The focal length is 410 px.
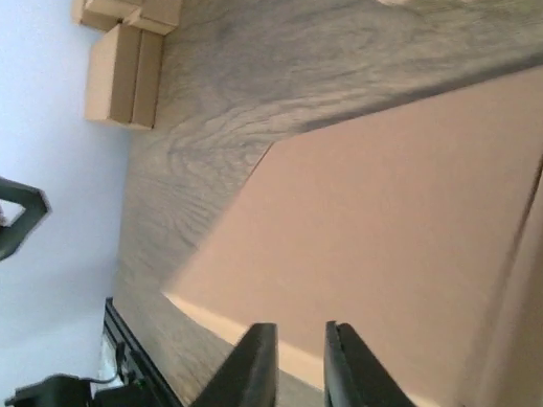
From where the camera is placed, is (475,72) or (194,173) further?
(194,173)

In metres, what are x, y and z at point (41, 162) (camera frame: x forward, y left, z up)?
(0.721, 0.396, 0.071)

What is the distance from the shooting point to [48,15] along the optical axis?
0.694 m

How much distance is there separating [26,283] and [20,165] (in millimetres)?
206

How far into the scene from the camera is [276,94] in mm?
347

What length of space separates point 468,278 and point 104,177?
76.3 cm

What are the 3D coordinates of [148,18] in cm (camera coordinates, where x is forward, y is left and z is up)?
(54.0, 16.2, 24.4)

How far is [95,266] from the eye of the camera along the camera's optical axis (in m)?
0.793

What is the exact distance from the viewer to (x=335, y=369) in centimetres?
7.4

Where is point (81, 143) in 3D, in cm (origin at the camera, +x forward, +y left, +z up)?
(75.0, 34.2, 10.8)

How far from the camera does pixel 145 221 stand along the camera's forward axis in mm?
631

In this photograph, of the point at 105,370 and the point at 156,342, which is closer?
the point at 156,342

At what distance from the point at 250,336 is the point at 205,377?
38.5 centimetres

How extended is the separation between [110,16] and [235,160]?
35.4 centimetres

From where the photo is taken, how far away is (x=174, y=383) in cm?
50.2

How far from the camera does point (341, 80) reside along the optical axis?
279mm

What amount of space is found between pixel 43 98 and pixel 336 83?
614 mm

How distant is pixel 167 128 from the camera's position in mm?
572

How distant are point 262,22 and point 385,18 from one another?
0.158 m

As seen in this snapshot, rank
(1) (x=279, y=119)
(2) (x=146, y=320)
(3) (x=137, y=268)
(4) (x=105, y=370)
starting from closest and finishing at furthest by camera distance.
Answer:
1. (1) (x=279, y=119)
2. (2) (x=146, y=320)
3. (3) (x=137, y=268)
4. (4) (x=105, y=370)

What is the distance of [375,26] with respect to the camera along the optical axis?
0.255 metres

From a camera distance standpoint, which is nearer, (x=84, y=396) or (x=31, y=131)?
(x=84, y=396)

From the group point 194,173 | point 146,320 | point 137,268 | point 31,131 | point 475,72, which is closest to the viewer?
point 475,72
